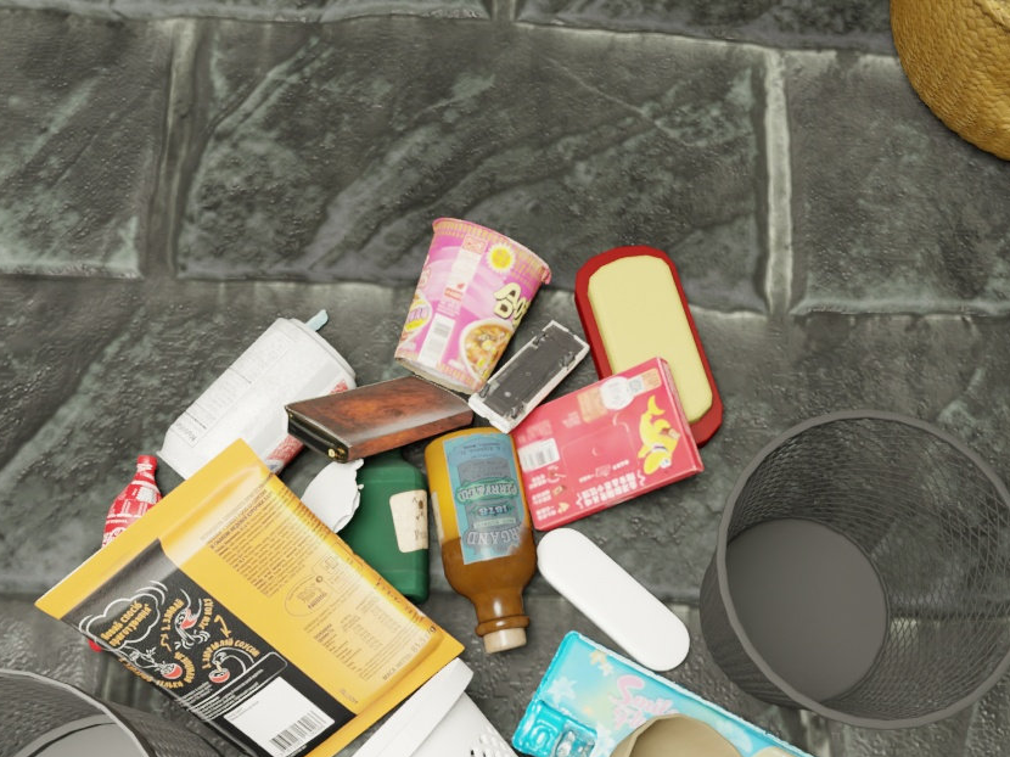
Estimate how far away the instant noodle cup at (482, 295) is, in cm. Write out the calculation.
Opposite edges: (499, 233), (436, 384)
Actual span: about 12.4 cm
Apparent span = sqrt((499 - 436)^2 + (384 - 233)^2) = 164 px
Focal length: about 1120 px
Distance = focal length * actual span / apparent span = 1120 * 12.4 / 164 = 84.7 cm
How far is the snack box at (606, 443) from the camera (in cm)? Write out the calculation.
Opposite edges: (524, 489), (689, 424)
Actual span: about 13.1 cm
Apparent span = sqrt((689 - 524)^2 + (489 - 424)^2) = 177 px
Distance = focal length * actual span / apparent span = 1120 * 13.1 / 177 = 82.9 cm
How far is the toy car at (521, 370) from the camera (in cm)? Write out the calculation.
Opposite edges: (484, 419), (571, 332)
Actual span: about 9.2 cm
Apparent span = sqrt((571 - 484)^2 + (419 - 332)^2) = 123 px
Distance = focal length * actual span / apparent span = 1120 * 9.2 / 123 = 83.8 cm
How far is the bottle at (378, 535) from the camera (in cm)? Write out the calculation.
Opposite edges: (398, 450), (398, 591)
Actual span: about 10.2 cm
Apparent span = 591 - 450 = 141 px
Distance = focal length * actual span / apparent span = 1120 * 10.2 / 141 = 81.0 cm
